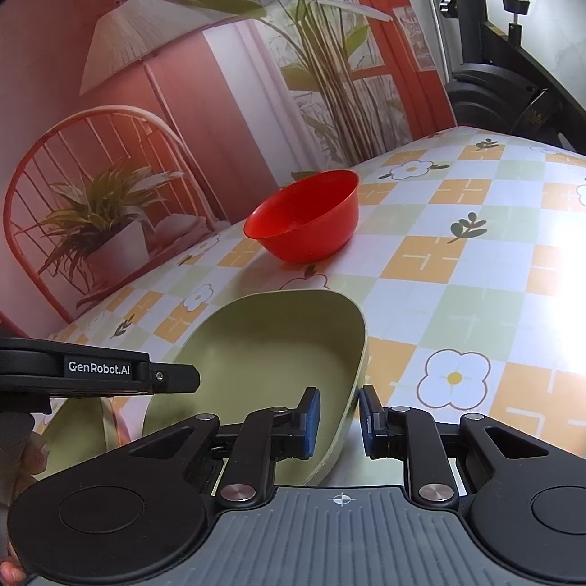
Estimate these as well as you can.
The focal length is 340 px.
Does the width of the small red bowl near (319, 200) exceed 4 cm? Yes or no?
Yes
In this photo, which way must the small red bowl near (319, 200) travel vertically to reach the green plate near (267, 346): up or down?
Down
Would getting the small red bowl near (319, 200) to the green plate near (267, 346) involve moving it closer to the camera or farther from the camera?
Closer
